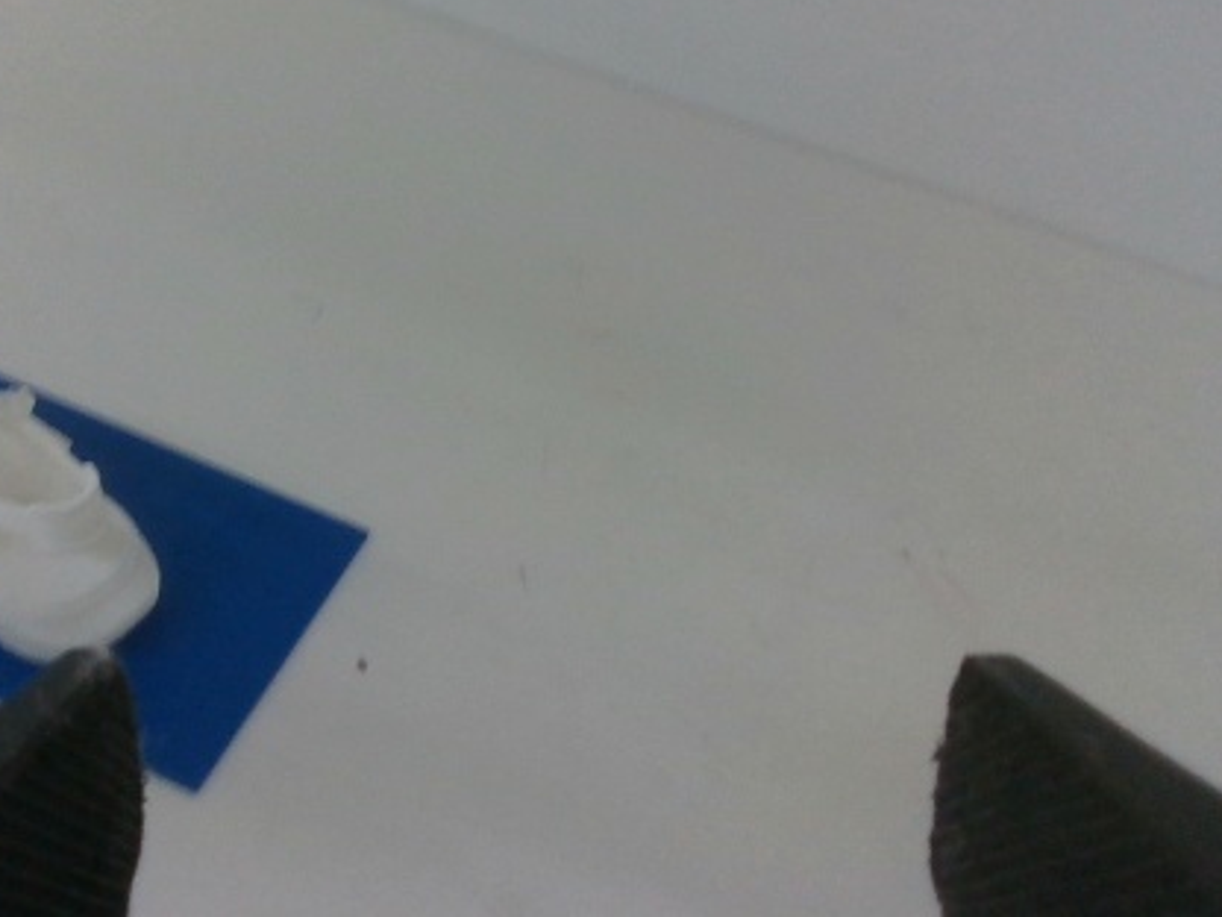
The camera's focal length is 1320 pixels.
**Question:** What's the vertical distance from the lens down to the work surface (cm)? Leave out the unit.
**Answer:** 32.1

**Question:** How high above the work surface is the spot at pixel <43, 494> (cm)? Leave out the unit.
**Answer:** 3.1

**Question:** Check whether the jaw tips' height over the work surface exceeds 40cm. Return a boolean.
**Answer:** False

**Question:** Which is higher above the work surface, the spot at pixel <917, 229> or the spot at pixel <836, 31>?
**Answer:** spot at pixel <836, 31>

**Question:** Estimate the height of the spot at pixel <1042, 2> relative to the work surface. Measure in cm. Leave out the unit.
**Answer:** 9.5

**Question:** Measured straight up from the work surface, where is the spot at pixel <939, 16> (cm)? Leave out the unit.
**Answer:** 7.7

